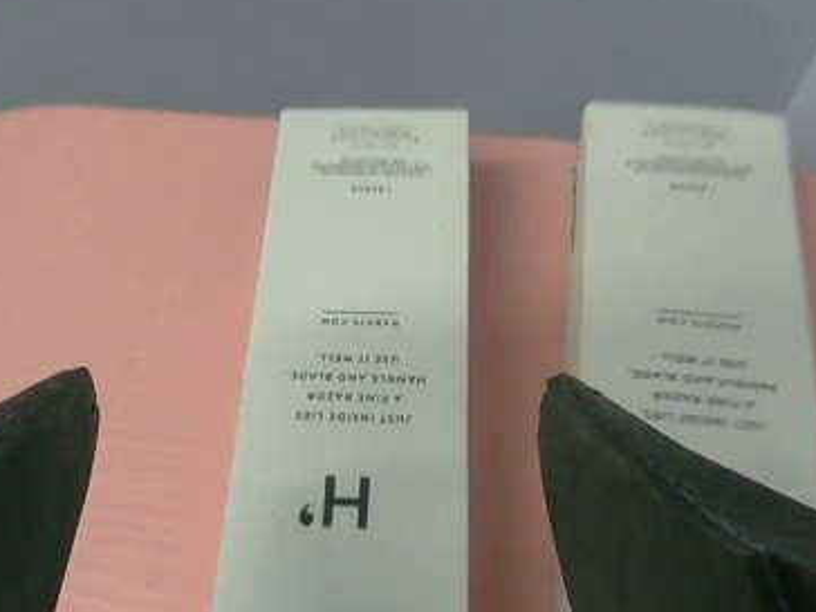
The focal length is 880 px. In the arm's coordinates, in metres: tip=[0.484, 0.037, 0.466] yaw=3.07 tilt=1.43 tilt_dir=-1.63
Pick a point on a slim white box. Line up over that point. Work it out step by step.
Slim white box: at (691, 328)
Going straight down, the gripper lands at: (341, 509)
Error right in the image ≈ 0.088 m
Error up in the image ≈ 0.045 m
Image right, in the arm's axes = (cos(yaw), sin(yaw)) = (cos(3.07), sin(3.07)) = (-0.997, 0.072)
Image up, in the arm's axes = (-sin(yaw), cos(yaw)) = (-0.072, -0.997)
Move = error right × image right + error up × image up = 0.088 × (-0.997, 0.072) + 0.045 × (-0.072, -0.997) = (-0.091, -0.039) m
Goal = tip + move = (0.484, 0.037) + (-0.091, -0.039) = (0.393, -0.002) m
Length of the move = √((-0.091)² + (-0.039)²) = 0.099 m
Lined up to begin with (within 0.02 m)? 0.099 ≥ 0.02, so no
